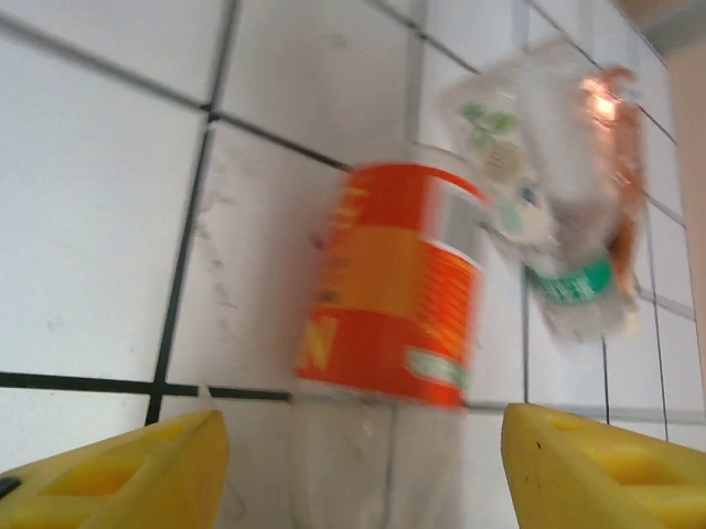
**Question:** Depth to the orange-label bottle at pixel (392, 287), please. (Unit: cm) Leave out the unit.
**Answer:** 13.1

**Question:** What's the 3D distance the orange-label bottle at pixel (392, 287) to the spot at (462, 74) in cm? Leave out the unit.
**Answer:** 18.6

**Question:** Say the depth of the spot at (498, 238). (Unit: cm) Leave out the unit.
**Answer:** 24.6

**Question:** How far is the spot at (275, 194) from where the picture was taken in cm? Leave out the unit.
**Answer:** 17.2

